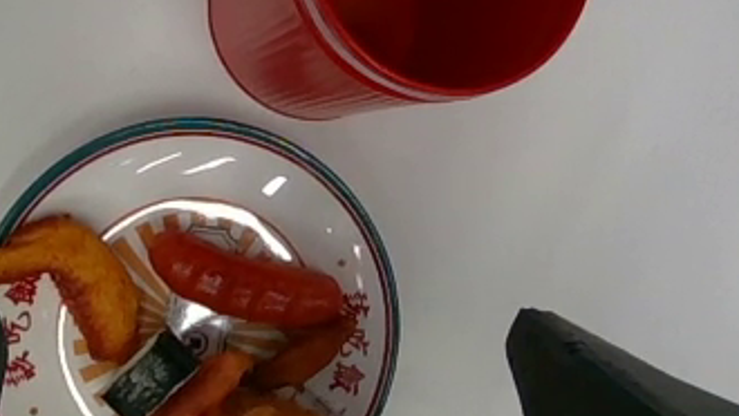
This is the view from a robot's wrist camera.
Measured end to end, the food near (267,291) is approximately four inches.
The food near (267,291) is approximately one inch in width.
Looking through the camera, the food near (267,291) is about sixteen inches away.
